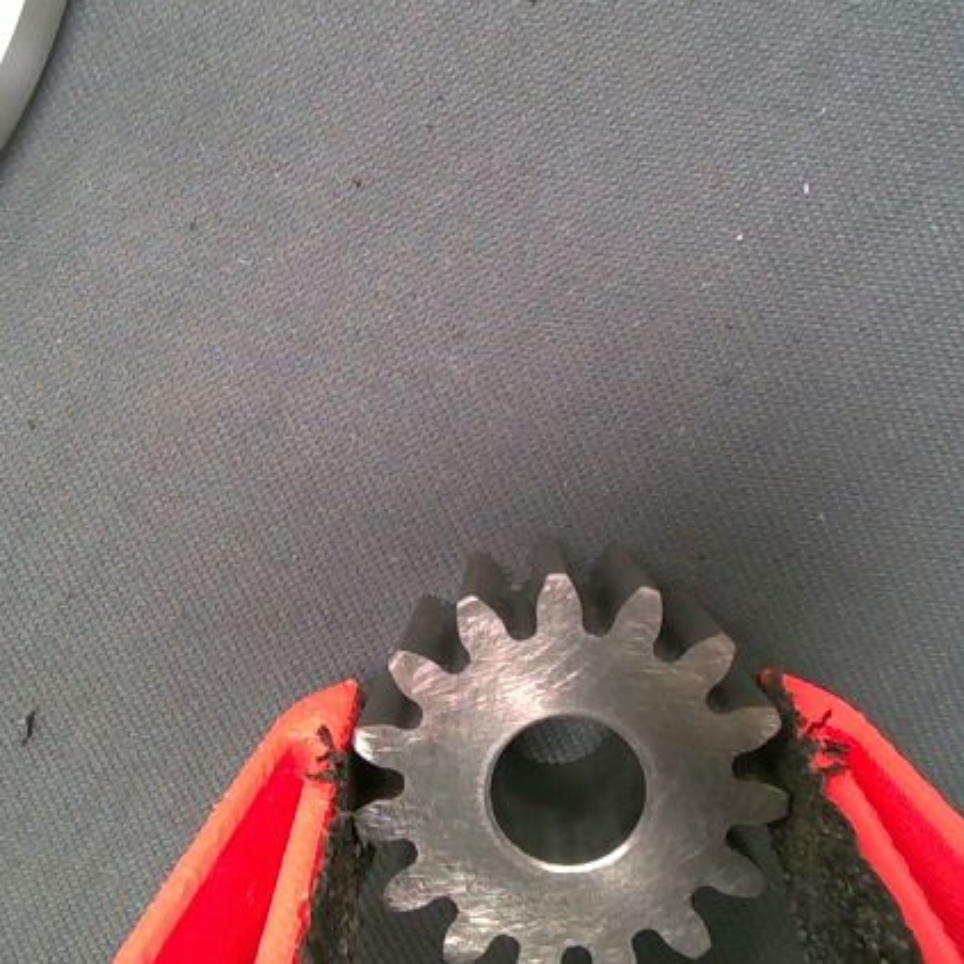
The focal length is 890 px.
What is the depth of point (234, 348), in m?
0.105
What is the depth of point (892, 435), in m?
0.104
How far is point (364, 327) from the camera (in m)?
0.105
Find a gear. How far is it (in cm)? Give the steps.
Pixel: (558, 855)
Endpoints: (457, 910), (710, 621)
Span in the image = √((710 − 457)² + (910 − 621)²) = 384 px
Real span ≈ 3.6 cm
Distance from the camera = focal length × real span ÷ span in the image = 890 × 3.6 ÷ 384 = 8.3 cm
